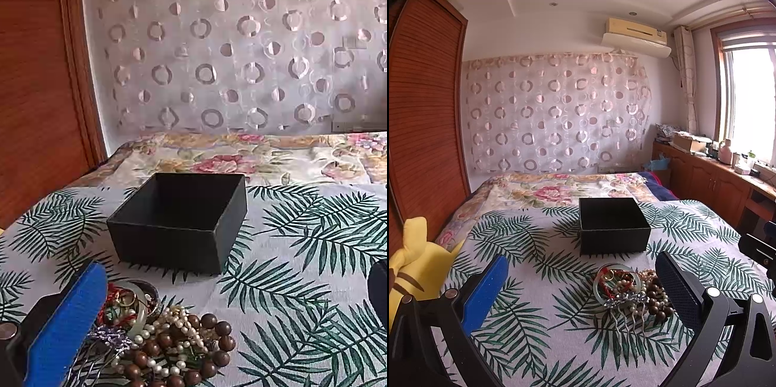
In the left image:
farther from lens, the point at (x=67, y=146) or the point at (x=35, y=161): The point at (x=67, y=146).
farther of the point at (x=356, y=200) and the point at (x=162, y=155): The point at (x=162, y=155).
distance from the point at (x=240, y=349) to the point at (x=210, y=155): 1.22 metres.
the point at (x=210, y=155) depth value: 1.42 metres.
spatial distance the point at (x=162, y=155) to the point at (x=74, y=174): 0.42 metres.
the point at (x=240, y=349) camera depth: 0.24 metres.
